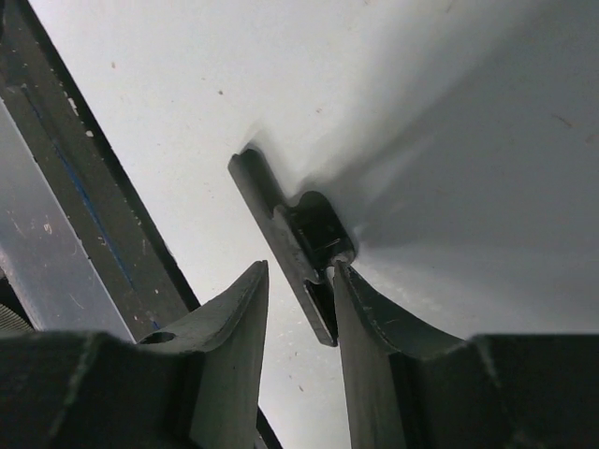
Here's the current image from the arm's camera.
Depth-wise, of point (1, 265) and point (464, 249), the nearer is point (464, 249).
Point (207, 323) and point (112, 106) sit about 0.22m from each other.
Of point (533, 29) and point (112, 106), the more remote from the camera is point (112, 106).
